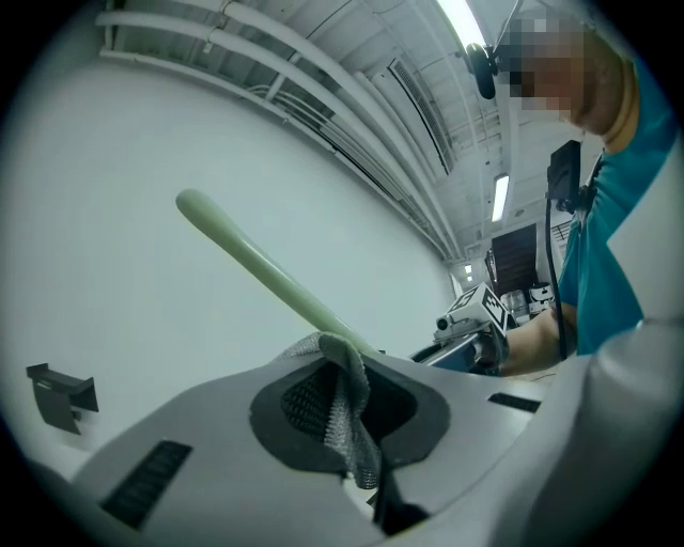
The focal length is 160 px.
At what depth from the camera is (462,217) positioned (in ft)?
8.278

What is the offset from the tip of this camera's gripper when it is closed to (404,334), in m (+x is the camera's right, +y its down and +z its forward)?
(0.510, 0.470, 1.122)

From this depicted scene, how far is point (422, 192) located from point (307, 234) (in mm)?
1603

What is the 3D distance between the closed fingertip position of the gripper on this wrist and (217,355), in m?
0.491

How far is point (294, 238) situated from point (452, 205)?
276.4cm

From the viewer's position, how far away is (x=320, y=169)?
101.6 cm

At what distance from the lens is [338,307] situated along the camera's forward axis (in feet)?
2.592

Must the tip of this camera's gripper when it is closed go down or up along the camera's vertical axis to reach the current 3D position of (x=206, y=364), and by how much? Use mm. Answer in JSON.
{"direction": "down", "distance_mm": 211}

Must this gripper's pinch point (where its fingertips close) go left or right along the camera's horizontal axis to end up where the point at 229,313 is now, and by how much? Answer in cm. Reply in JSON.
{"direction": "left", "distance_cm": 35.9}

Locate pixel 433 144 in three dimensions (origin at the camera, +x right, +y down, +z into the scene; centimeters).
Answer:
(84.7, -118.0, 114.2)

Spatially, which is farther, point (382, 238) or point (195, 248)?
point (382, 238)

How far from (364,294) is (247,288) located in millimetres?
677

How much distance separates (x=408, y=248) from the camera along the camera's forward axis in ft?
6.190

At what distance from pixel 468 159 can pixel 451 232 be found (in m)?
1.302

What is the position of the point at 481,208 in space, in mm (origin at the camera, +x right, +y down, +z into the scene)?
(2512, -1136, 2253)

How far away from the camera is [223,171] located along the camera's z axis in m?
0.518

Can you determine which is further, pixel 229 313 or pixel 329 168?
pixel 329 168

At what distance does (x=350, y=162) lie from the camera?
3.934 ft

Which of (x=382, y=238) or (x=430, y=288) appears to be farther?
(x=430, y=288)

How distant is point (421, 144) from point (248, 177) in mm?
1486

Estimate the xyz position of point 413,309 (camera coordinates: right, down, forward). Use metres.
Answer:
(0.706, 0.373, 1.499)

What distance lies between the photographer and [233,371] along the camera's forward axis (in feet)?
1.268

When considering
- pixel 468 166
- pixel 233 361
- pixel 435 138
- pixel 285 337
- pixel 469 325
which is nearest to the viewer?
pixel 469 325

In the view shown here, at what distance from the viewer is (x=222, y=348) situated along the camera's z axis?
0.388m

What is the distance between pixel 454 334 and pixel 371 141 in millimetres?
1391

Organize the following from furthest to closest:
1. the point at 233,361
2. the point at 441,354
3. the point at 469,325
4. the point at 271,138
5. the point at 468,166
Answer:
1. the point at 468,166
2. the point at 271,138
3. the point at 233,361
4. the point at 469,325
5. the point at 441,354

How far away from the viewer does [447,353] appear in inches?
5.49
